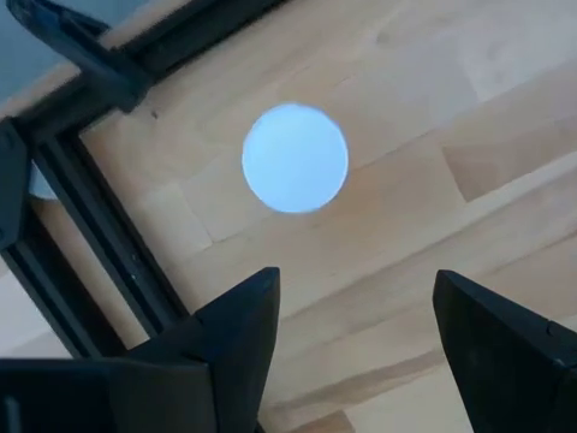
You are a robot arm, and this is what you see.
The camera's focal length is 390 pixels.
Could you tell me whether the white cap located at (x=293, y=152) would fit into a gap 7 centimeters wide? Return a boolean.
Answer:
true
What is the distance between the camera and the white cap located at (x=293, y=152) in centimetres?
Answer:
approximately 16.3 centimeters
